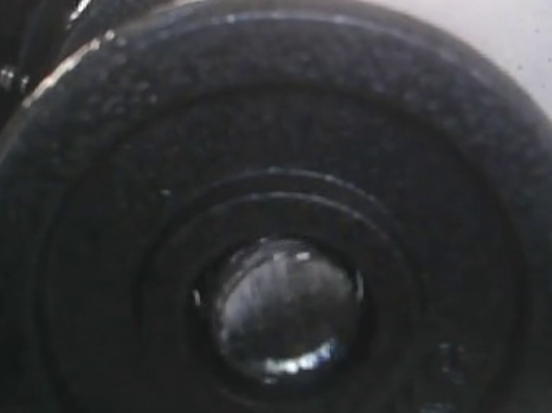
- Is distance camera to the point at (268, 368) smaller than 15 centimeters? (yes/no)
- Yes
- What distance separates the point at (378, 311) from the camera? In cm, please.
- 9.2 centimeters
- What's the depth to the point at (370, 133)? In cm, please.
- 8.6 centimeters
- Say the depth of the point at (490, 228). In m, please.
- 0.090 meters
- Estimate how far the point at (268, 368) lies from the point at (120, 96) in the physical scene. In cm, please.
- 3.5 centimeters
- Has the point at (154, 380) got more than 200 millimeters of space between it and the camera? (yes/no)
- No
